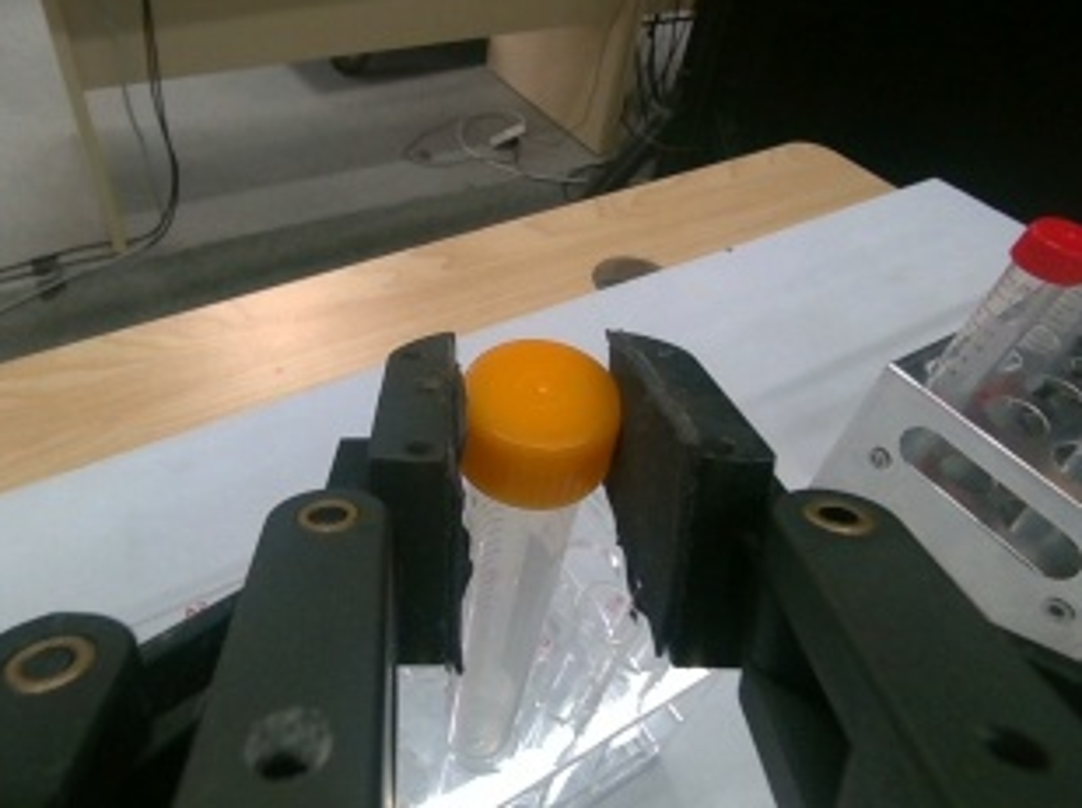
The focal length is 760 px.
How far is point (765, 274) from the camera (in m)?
0.428
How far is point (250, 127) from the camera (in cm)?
194.0
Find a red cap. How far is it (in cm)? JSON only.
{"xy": [1055, 250], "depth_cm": 22.3}
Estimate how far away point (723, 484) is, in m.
0.075
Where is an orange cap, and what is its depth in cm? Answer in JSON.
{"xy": [541, 390], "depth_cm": 9.1}
